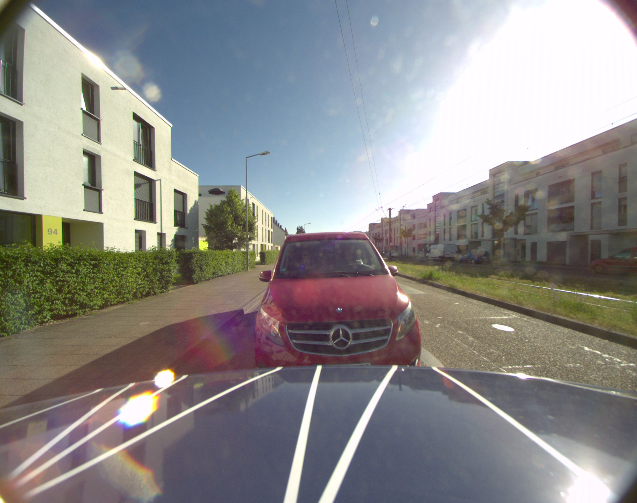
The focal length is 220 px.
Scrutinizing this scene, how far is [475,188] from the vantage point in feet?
123

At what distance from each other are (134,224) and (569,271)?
1113 inches

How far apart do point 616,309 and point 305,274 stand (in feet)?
28.0

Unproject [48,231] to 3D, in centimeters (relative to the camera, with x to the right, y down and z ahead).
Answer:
(-892, -72, 735)

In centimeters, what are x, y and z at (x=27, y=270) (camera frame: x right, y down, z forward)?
(-520, 29, 398)

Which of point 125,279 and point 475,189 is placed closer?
point 125,279

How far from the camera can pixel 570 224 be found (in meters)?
22.5

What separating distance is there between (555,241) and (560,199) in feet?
14.4

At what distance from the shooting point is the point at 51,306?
4.40 metres

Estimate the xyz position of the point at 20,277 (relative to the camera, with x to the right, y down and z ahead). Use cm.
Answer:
(-527, 42, 395)

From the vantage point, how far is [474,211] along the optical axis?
1417 inches

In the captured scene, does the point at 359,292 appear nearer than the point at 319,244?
Yes

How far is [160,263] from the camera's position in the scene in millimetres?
7323

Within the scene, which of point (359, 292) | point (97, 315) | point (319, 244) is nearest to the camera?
point (359, 292)

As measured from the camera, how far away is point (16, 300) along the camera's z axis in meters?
3.87

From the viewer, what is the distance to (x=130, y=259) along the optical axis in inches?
247

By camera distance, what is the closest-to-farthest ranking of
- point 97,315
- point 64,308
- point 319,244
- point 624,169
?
point 319,244 → point 64,308 → point 97,315 → point 624,169

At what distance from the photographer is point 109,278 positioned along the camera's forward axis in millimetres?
5584

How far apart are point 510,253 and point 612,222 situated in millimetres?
8213

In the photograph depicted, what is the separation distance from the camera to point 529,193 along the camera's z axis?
1059 inches

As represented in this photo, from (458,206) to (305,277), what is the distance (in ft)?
146

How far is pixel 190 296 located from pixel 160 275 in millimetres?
1151

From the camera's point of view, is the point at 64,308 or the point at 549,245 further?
the point at 549,245
